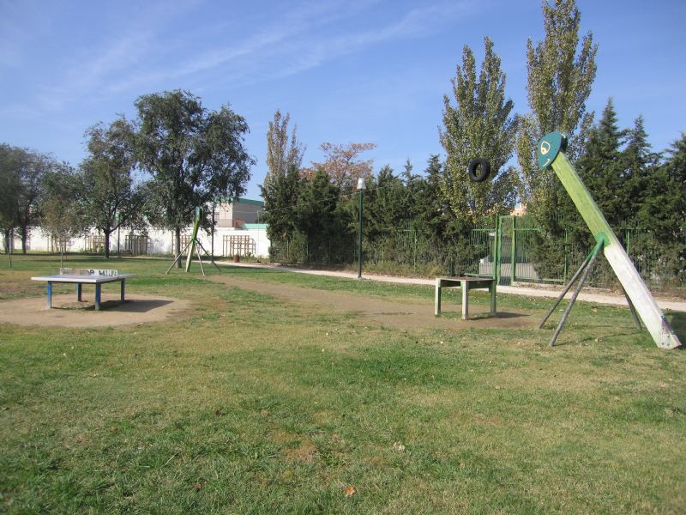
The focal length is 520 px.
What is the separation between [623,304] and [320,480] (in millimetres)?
12932

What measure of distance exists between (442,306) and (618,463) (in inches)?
355

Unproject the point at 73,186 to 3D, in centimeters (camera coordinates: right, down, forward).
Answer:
(-2254, -591, 4325)

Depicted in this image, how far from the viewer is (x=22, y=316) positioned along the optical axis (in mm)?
9406

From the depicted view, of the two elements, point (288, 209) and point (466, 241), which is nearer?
point (466, 241)

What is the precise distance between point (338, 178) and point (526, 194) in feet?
104

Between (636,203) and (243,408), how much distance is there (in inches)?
630

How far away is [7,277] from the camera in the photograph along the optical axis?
59.6 feet

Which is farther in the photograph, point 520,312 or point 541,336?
point 520,312

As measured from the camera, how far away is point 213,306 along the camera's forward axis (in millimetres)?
11766

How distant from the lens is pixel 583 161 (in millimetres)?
18188

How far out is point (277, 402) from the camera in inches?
181

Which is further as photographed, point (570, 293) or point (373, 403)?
point (570, 293)

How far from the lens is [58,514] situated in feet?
9.05

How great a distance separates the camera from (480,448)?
3721 millimetres

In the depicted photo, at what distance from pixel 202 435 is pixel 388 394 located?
6.14 ft

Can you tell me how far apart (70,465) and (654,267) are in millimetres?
17097

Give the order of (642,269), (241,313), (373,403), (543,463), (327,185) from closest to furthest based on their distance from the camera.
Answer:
(543,463) < (373,403) < (241,313) < (642,269) < (327,185)

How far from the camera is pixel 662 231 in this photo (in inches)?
620

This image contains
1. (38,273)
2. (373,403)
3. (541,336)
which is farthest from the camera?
(38,273)

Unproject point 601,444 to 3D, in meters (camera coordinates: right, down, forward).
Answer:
(1.93, 1.39, 3.87)

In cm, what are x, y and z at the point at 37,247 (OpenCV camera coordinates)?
(-3691, -119, 6250)

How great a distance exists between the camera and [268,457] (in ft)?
11.5
